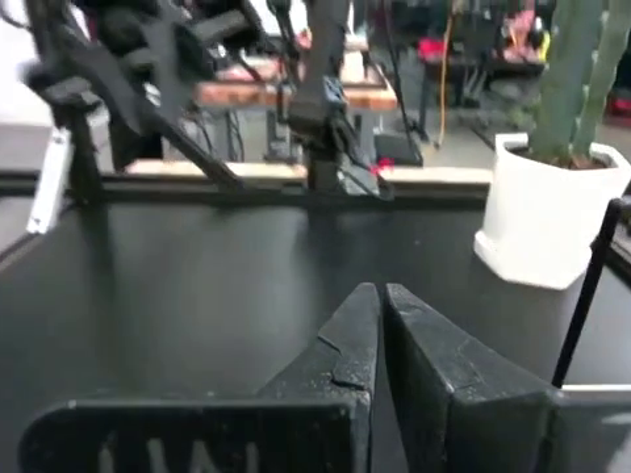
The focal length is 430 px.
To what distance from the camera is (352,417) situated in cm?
3.7

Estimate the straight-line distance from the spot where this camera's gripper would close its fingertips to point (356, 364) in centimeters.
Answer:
4.4

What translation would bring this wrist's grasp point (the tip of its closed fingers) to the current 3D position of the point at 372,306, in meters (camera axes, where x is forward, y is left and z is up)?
(-0.018, 0.006, 0.004)

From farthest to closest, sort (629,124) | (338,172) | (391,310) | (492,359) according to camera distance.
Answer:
1. (629,124)
2. (338,172)
3. (391,310)
4. (492,359)

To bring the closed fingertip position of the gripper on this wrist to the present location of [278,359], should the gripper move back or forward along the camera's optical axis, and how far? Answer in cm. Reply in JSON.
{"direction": "forward", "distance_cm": 26.2}

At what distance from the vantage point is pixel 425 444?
0.070m

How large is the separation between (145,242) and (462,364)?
1.807 feet

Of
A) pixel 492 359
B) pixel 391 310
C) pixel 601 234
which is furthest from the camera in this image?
pixel 601 234

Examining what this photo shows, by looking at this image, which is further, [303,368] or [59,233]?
[59,233]

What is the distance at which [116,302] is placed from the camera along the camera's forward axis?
1.464 feet

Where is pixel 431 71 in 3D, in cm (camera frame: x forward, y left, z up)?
(427.5, -119.0, 167.6)

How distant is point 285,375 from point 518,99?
17.668 feet

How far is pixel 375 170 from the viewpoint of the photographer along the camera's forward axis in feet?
2.320

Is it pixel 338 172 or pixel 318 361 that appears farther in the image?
pixel 338 172

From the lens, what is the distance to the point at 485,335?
1.289 ft

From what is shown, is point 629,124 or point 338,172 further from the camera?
point 629,124

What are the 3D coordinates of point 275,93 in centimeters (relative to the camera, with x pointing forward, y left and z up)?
(175.5, 15.8, 57.8)

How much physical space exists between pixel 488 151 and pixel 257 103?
2896mm

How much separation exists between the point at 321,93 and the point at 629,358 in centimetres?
45.5

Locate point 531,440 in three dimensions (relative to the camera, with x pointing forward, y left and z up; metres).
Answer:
(0.036, -0.019, -0.018)

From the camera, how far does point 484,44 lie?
13.481 ft

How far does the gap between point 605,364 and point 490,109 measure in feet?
16.233

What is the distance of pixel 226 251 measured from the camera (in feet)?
1.763

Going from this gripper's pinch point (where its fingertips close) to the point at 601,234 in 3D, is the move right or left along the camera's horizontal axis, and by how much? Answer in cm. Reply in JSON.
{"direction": "right", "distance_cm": 13.2}

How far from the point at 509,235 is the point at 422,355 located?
17.21 inches

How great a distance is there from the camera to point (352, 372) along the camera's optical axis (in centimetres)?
6.4

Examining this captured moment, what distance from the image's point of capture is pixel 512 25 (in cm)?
403.1
